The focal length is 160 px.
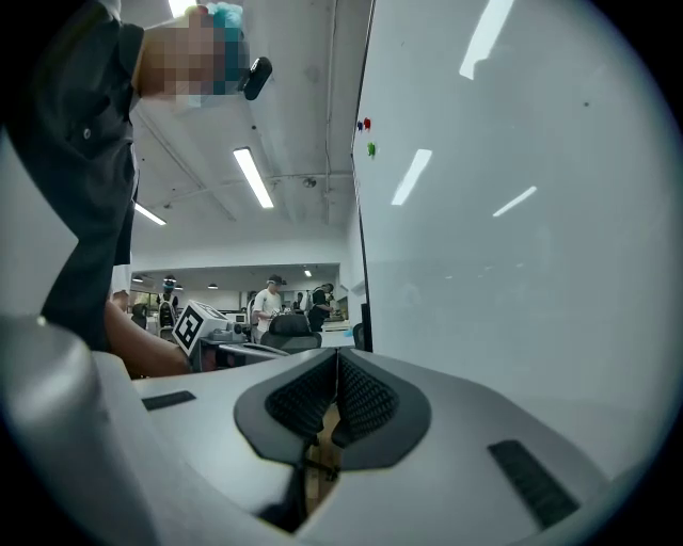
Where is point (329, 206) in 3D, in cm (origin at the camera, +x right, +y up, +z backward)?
(-22.7, 128.1, -300.4)

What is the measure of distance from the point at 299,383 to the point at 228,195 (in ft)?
12.026

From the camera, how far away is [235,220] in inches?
132.64

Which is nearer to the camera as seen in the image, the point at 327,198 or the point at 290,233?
the point at 327,198

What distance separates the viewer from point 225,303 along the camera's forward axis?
3.567m

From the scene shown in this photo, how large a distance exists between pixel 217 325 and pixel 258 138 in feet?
8.222

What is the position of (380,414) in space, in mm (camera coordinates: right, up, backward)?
(18, -63, -57)

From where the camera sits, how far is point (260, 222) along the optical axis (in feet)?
11.314

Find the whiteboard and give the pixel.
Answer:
(512, 268)

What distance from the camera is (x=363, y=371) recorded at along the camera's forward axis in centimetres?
7.4

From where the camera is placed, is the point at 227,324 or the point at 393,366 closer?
the point at 393,366

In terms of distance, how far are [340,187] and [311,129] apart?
1.067m

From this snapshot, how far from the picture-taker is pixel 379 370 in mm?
70

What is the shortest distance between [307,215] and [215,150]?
2.131 meters

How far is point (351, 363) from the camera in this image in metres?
0.085

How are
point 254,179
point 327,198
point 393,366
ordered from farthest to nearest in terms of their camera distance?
point 327,198
point 254,179
point 393,366

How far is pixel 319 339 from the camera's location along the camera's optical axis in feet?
4.093

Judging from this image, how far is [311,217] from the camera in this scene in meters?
3.441
